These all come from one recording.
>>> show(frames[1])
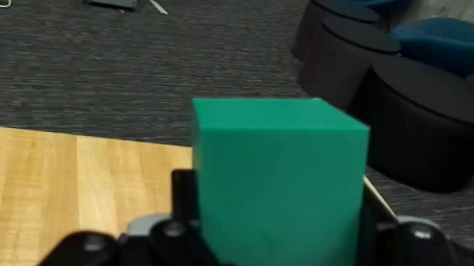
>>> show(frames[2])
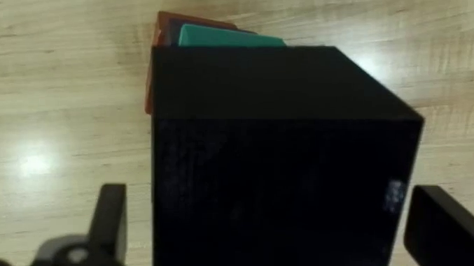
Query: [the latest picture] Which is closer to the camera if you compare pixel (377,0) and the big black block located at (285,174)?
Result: the big black block located at (285,174)
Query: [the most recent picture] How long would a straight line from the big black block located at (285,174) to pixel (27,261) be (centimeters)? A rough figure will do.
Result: roughly 32 cm
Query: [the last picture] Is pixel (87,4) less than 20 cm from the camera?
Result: no
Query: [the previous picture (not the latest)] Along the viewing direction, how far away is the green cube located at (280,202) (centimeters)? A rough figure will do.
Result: roughly 14 cm
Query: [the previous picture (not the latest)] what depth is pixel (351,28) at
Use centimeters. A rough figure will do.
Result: roughly 297 cm
